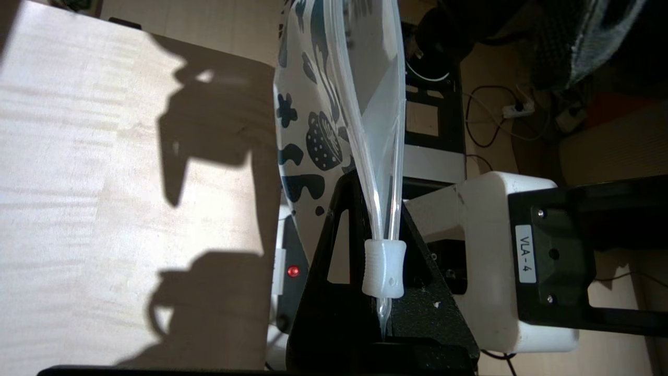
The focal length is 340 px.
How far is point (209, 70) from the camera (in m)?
0.286
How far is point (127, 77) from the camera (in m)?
0.261
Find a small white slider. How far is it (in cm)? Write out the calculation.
Pixel: (384, 269)
Edges: (382, 299), (385, 239)
Span in the image = √((385 − 382)² + (299 − 239)²) = 60 px
Physical span ≈ 1.2 cm
Depth = focal length × physical span ÷ span in the image = 340 × 1.2 ÷ 60 = 6.8 cm
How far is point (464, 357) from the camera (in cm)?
6.5
